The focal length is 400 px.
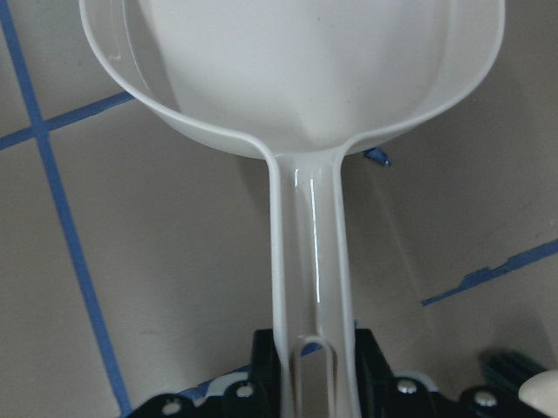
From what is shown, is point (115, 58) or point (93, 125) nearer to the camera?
point (115, 58)

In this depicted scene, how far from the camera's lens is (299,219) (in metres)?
0.16

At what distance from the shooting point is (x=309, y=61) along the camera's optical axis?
0.751 ft

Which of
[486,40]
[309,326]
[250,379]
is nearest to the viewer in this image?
[250,379]

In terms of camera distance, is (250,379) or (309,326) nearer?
(250,379)

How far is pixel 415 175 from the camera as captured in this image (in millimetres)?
326

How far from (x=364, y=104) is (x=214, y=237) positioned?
0.528ft

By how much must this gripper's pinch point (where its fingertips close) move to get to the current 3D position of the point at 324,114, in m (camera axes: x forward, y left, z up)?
(0.065, -0.012, 0.111)

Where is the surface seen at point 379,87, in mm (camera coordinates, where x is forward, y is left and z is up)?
(226, -55, 69)

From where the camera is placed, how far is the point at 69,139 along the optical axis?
1.084 feet

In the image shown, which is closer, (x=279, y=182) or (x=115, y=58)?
(x=279, y=182)

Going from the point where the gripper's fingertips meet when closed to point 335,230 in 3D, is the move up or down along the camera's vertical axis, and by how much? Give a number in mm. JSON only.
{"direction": "up", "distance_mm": 50}

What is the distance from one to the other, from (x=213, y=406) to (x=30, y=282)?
273mm

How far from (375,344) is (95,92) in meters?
0.30

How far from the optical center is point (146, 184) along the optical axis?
327 mm

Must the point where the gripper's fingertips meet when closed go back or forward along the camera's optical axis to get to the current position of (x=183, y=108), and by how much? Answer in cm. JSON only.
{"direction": "forward", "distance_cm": 6.1}

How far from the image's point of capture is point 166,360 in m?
0.31

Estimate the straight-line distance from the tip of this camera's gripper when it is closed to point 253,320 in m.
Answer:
0.16

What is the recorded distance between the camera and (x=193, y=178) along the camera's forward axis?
327 millimetres

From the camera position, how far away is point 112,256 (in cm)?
32.1

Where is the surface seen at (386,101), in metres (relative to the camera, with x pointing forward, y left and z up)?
(0.224, -0.058, 0.061)

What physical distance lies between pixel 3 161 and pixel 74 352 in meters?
0.17

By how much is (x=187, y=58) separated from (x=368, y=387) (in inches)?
7.44

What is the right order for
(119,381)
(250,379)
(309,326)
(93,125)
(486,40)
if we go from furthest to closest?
1. (93,125)
2. (119,381)
3. (486,40)
4. (309,326)
5. (250,379)

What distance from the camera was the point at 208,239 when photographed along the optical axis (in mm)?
322

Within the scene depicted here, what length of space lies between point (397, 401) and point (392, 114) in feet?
0.52

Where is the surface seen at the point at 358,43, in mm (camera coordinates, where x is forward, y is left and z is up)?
(232, -44, 96)
